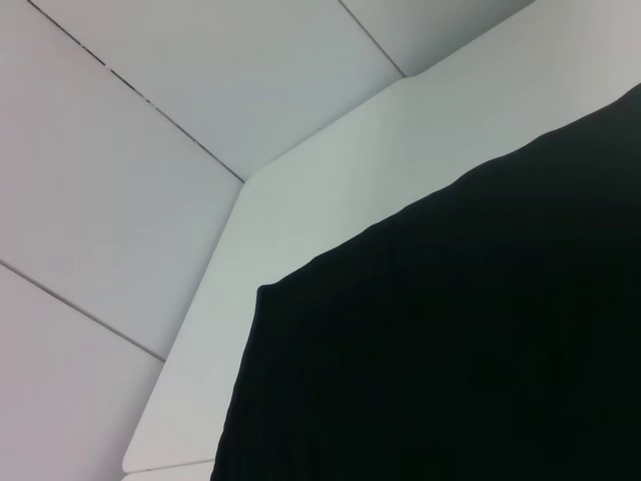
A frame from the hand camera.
From the camera's viewpoint, the closer of point column 499, row 465 and point column 81, row 270 is point column 499, row 465.
From the camera's viewpoint, the closer of point column 234, row 109 and point column 134, row 437 is point column 134, row 437.
From the camera's viewpoint, the closer of point column 77, row 58 and point column 508, row 271 is point column 508, row 271.
